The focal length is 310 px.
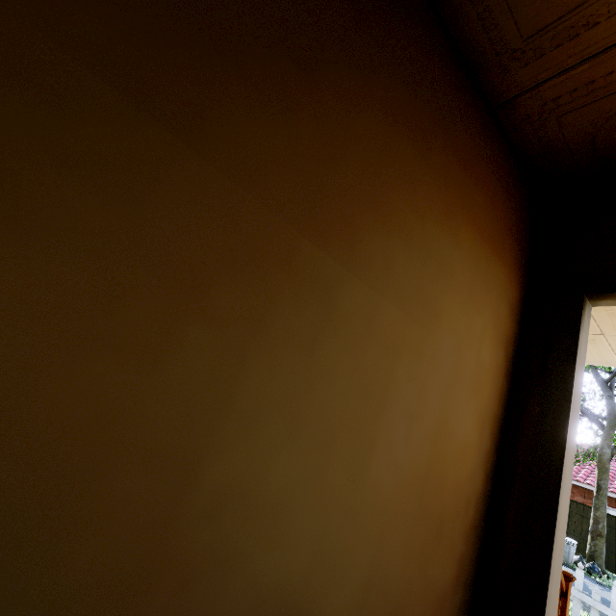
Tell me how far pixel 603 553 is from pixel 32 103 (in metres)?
20.9

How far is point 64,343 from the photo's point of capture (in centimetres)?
60

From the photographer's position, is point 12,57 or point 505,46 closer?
point 12,57

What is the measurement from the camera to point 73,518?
23.9 inches

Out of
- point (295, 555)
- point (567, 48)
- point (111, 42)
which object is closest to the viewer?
point (111, 42)

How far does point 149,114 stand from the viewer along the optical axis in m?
0.70

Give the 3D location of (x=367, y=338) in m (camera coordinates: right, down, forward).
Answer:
(0.21, 0.11, 1.09)

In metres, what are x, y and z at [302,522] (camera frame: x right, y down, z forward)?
(-0.02, 0.64, 0.91)

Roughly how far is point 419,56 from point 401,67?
0.16 m

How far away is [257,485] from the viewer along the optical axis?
0.83 metres

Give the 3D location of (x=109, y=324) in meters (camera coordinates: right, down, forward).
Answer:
(-0.42, 0.04, 0.65)

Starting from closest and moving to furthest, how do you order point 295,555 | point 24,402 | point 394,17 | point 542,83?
point 24,402, point 295,555, point 394,17, point 542,83

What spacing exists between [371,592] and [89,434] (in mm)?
1081

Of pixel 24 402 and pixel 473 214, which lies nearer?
pixel 24 402

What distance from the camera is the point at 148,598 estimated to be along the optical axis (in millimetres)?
677

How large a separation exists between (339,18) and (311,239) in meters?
0.78

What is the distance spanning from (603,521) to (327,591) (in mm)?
19642

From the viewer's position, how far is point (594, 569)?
12352 millimetres

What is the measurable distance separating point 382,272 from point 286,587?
102cm

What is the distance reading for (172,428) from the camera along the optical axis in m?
0.71

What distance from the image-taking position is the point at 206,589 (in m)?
0.75

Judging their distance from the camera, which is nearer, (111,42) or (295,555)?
(111,42)

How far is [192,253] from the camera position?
749 millimetres
